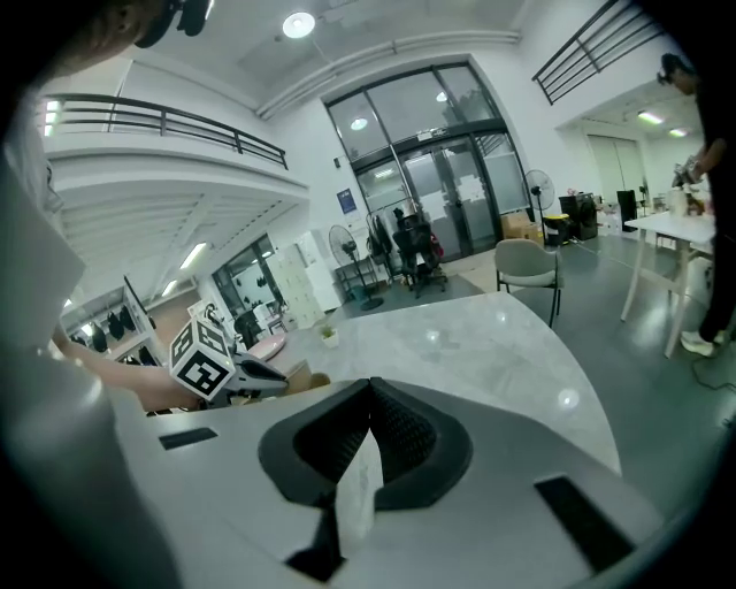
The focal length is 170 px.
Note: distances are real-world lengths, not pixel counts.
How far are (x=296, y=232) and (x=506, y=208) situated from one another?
15.058ft

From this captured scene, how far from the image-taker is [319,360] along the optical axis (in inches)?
21.81

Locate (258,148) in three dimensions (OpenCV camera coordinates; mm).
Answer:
(-2046, -2667, 2328)

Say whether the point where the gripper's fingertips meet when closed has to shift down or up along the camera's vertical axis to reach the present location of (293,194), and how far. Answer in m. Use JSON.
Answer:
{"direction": "up", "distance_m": 1.868}

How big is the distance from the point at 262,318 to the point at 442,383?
470.9 cm

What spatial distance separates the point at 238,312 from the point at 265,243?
2.602 m

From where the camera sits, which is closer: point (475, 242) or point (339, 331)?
point (339, 331)

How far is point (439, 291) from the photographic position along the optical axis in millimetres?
2443

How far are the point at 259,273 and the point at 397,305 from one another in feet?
12.757

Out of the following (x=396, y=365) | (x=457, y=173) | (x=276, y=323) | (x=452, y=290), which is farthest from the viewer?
(x=276, y=323)

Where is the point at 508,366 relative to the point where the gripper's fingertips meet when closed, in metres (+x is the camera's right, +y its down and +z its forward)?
(0.280, 0.090, 0.165)

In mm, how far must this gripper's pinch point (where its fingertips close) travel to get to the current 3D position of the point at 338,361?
441

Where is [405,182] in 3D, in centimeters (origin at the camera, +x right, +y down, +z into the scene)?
(73.1, -223.7, 312.2)

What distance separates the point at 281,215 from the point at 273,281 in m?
1.720

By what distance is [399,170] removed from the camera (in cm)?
307.8

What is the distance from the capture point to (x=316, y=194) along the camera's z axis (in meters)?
3.293

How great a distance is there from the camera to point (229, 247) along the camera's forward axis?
3.844 m

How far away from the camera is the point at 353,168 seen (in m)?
3.160

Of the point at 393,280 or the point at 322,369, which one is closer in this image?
the point at 322,369

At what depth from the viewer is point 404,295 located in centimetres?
281.6

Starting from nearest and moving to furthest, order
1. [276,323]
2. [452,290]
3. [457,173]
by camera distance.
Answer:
[452,290], [457,173], [276,323]

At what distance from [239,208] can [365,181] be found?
2.572 m

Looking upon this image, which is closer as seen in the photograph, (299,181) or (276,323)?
(299,181)

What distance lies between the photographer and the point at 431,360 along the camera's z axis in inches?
14.96

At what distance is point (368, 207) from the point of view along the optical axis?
3408 millimetres

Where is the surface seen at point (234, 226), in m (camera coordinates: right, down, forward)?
(-3.016, -1.504, 3.172)

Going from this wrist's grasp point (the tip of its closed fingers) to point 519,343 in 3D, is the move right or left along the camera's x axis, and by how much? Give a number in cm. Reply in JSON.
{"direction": "right", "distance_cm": 33.5}
